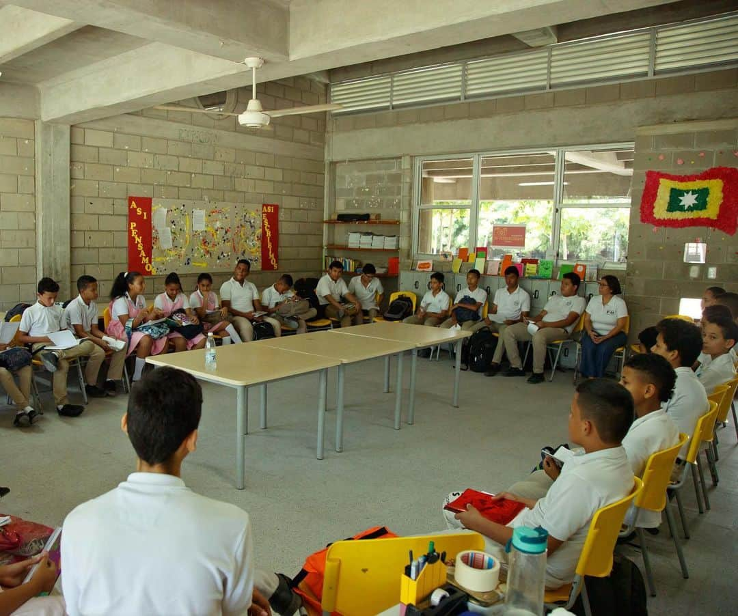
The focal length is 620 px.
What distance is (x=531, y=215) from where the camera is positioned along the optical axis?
317 inches

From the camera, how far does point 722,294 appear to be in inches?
211

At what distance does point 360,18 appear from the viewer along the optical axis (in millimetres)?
4238

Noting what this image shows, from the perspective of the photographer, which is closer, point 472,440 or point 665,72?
point 472,440

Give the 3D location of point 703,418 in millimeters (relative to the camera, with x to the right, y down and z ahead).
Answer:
(1602, 532, 2969)

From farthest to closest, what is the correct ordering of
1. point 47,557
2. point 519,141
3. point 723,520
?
point 519,141, point 723,520, point 47,557

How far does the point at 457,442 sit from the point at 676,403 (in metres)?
1.95

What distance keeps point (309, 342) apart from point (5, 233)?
13.0 feet

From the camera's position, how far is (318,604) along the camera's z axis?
1871 millimetres

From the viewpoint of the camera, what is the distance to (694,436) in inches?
118

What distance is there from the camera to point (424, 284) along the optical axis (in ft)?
28.2

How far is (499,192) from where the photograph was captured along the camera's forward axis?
27.4 ft

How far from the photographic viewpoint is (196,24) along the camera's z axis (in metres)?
4.07

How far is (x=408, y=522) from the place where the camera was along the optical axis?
3.37 metres

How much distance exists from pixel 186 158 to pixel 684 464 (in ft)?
22.4

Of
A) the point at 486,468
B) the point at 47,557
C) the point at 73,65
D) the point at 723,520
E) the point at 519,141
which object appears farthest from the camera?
the point at 519,141

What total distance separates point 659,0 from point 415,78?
19.3 ft

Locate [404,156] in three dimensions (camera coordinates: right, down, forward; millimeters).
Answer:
(512, -2213, 9023)

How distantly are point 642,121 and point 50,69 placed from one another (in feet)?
20.8

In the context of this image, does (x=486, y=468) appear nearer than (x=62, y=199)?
Yes

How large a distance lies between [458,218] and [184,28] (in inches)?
212

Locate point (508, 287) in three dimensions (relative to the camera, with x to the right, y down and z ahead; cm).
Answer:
(172, -26, 768)
